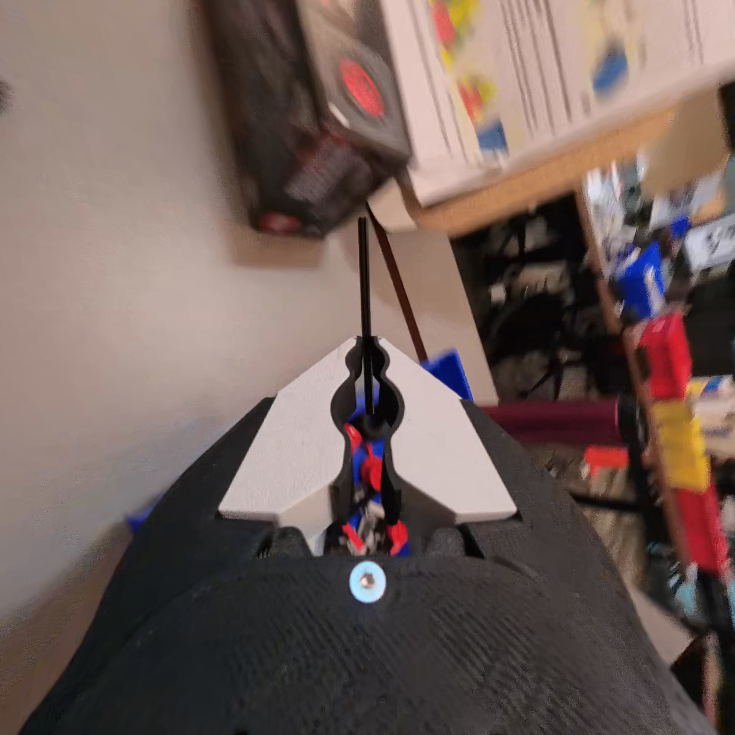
Along the camera's viewing axis, the point at (722,454) is 162.3 cm out.
Along the depth axis, the point at (123,167) lies beyond the point at (255,438) by 16.3 cm.
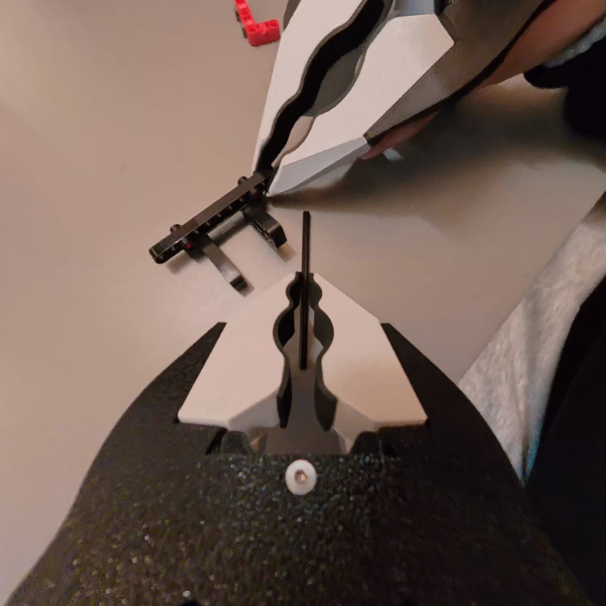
Along the camera's viewing axis, the point at (595,55) is 13.0 cm out.
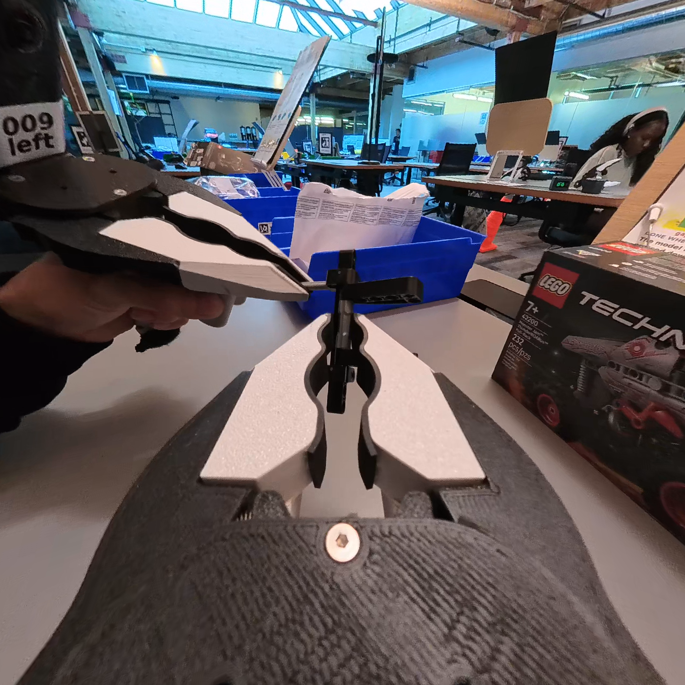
Along the camera's viewing axis, the point at (41,485) is 20.4 cm out.
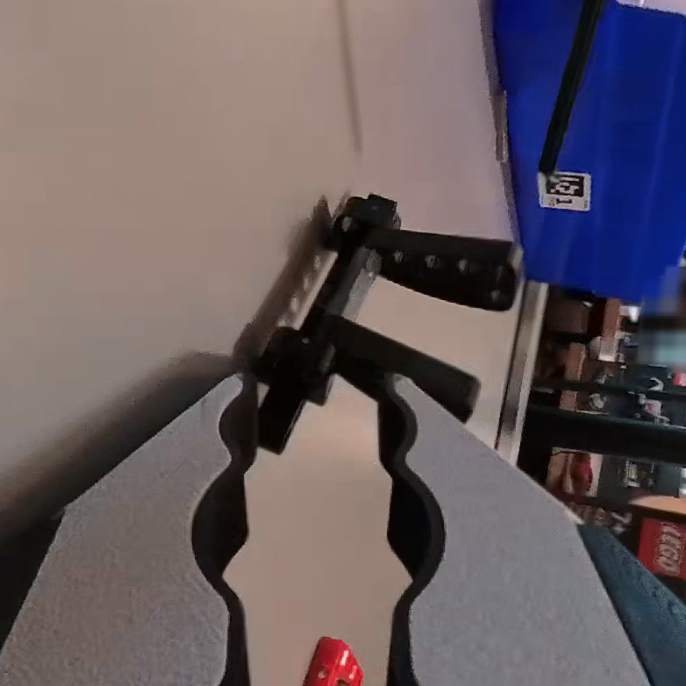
Along the camera's viewing axis, the point at (209,207) is 13.8 cm out.
